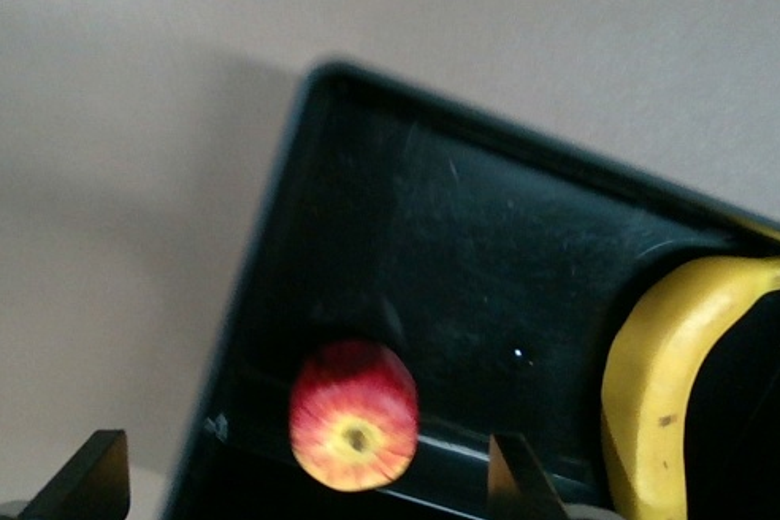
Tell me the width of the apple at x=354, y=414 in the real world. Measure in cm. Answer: 6.2 cm
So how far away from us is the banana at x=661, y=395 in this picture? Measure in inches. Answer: 12.4 in
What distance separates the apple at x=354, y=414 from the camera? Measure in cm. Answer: 28.8 cm
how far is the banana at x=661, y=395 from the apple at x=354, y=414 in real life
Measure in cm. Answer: 16.1 cm
